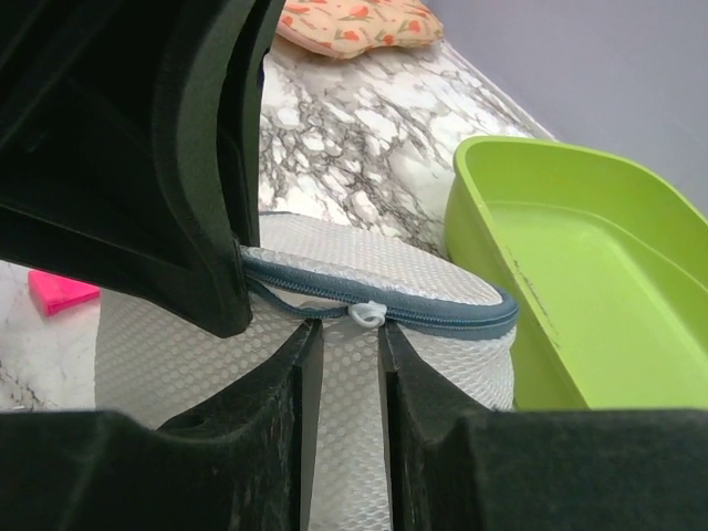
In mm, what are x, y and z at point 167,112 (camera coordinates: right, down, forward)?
(-29, -24, 75)

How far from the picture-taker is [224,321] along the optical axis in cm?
13.5

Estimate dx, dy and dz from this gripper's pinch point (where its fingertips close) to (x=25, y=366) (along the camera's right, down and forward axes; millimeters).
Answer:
(-172, 34, 108)

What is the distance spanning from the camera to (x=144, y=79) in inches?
2.96

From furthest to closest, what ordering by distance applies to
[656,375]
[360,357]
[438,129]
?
[438,129] → [656,375] → [360,357]

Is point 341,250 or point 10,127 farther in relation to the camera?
point 341,250

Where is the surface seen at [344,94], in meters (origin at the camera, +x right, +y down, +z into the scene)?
(-0.010, -0.196, 0.552)

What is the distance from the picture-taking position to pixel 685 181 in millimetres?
538

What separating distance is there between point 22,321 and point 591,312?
43.1 cm

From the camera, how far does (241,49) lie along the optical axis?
0.093m

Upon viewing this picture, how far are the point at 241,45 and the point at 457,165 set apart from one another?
299 mm

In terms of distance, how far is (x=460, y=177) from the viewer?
364mm

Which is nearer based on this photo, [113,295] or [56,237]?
[56,237]

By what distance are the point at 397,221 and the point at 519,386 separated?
179 millimetres

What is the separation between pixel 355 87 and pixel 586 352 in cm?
38.6

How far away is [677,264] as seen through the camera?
1.532 ft

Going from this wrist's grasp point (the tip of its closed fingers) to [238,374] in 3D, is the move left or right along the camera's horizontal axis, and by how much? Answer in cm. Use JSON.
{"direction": "left", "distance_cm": 3.4}

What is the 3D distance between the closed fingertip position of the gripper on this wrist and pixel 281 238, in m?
0.057

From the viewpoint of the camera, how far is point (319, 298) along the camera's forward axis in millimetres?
136

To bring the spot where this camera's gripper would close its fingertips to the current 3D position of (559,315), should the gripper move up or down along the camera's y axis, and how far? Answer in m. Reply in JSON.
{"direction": "down", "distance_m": 0.025}

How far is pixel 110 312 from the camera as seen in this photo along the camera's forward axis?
0.544ft

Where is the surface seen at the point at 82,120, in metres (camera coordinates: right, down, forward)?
(-0.048, -0.026, 0.085)

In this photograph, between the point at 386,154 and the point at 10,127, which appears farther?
the point at 386,154

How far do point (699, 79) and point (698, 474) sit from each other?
2.075ft

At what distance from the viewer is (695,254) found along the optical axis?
0.453 m

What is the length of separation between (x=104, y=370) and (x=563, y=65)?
667 mm

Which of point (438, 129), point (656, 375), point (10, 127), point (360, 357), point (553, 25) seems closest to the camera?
point (10, 127)
